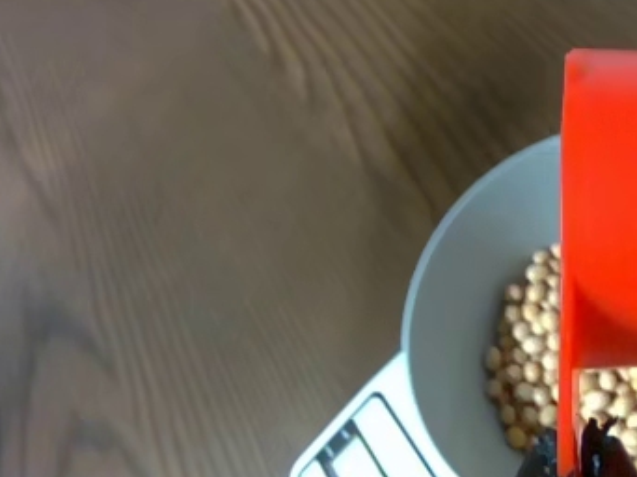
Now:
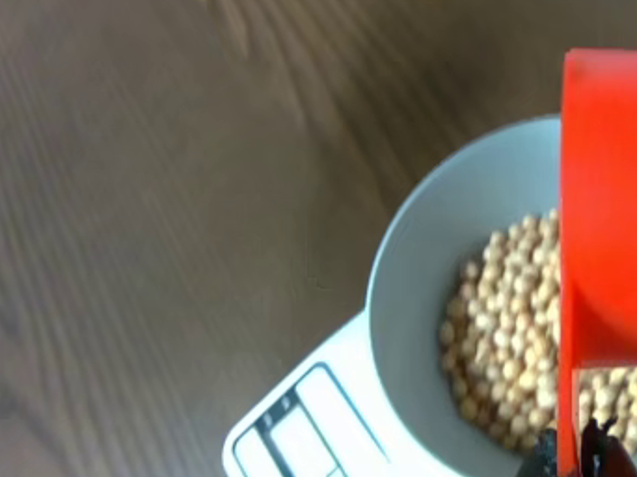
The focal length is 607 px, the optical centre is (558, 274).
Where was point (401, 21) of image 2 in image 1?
[446, 49]
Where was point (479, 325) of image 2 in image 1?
[526, 348]
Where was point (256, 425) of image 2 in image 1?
[318, 456]
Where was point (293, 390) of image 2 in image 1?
[351, 420]
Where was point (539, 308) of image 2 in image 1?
hidden
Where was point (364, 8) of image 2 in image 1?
[410, 40]
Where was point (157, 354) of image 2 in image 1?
[232, 389]
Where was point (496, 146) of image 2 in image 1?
[528, 162]
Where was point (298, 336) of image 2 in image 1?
[357, 366]
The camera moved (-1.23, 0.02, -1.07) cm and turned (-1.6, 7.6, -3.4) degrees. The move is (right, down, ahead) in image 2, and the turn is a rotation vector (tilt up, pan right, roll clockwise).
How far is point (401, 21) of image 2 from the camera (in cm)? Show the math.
Match in image 1: (446, 49)
Lens distortion: small
Corrected for the turn = (446, 49) rotated by (1.6, -7.6, 3.4) degrees = (373, 13)
Parallax in x = 373 - 401 = -28 px
Pixels from centre = 373 - 558 = -185 px
Depth = (focal length * move right - pixels from centre * move ahead) / parallax = (607 * (-1.23) - (-185) * (-1.07)) / (-28) = (-746.61 - 197.95) / (-28) = -944.56 / (-28) = 33.7 cm
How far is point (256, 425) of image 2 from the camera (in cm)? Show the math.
Match in image 1: (318, 456)
Lens distortion: small
Corrected for the turn = (318, 456) rotated by (1.6, -7.6, 3.4) degrees = (211, 431)
Parallax in x = 211 - 256 = -45 px
Pixels from centre = 211 - 558 = -347 px
Depth = (focal length * move right - pixels from centre * move ahead) / parallax = (607 * (-1.23) - (-347) * (-1.07)) / (-45) = (-746.61 - 371.29) / (-45) = -1117.9 / (-45) = 24.8 cm
